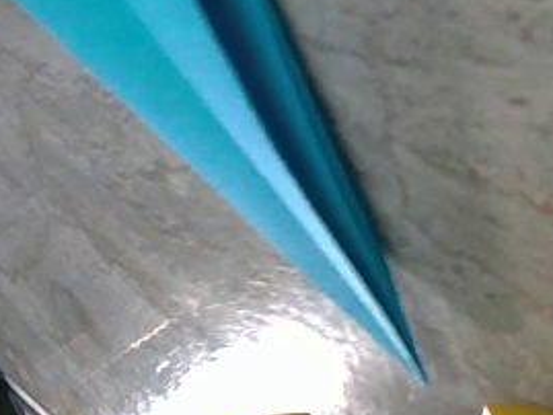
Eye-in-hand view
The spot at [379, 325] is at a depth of 10.1 centimetres.
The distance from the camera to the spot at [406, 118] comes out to 8.2 centimetres.
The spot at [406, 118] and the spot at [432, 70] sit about 0.8 centimetres from each other.
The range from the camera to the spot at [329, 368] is 12.5 centimetres.
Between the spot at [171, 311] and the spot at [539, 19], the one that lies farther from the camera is the spot at [171, 311].
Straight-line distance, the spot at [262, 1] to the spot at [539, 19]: 3.6 centimetres.
